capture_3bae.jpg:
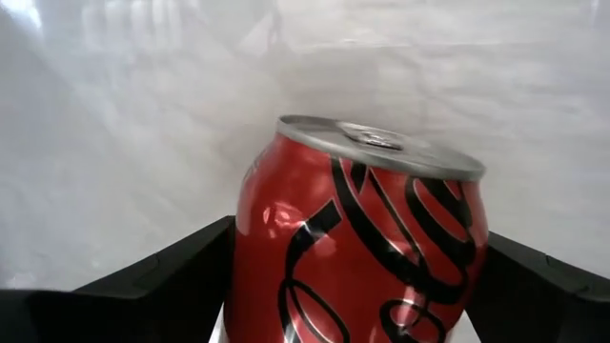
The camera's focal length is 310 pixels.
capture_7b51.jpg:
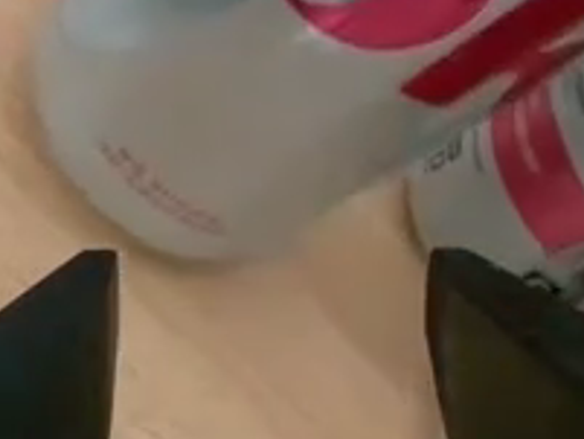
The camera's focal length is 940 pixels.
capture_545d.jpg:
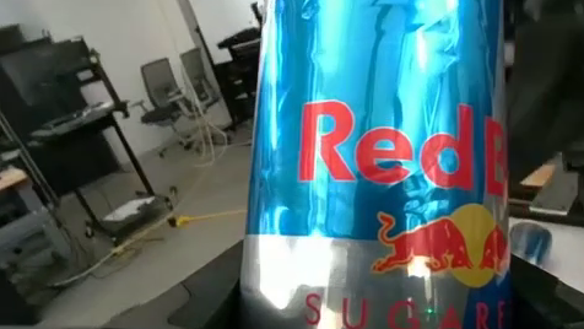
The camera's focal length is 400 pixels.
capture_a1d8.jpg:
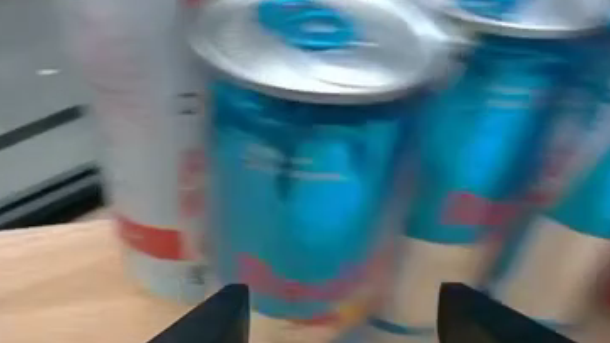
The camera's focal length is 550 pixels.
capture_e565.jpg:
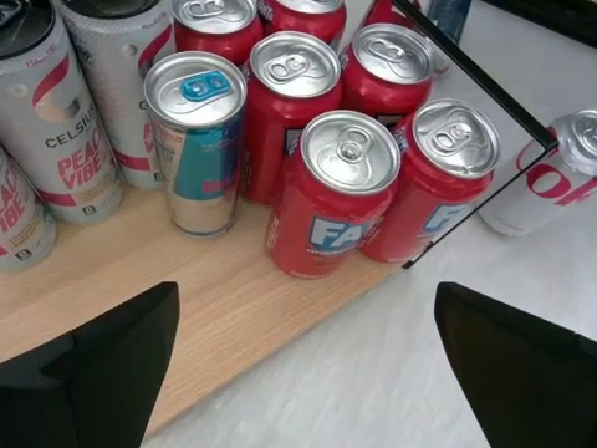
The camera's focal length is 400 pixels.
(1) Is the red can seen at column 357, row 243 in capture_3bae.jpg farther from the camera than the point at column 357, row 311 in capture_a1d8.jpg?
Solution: No
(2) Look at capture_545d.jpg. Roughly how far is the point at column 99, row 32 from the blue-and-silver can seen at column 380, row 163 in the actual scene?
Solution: Around 451.3 cm
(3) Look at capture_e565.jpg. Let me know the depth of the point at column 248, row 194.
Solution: Around 31.2 cm
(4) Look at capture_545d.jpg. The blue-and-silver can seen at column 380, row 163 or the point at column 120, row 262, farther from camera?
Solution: The point at column 120, row 262
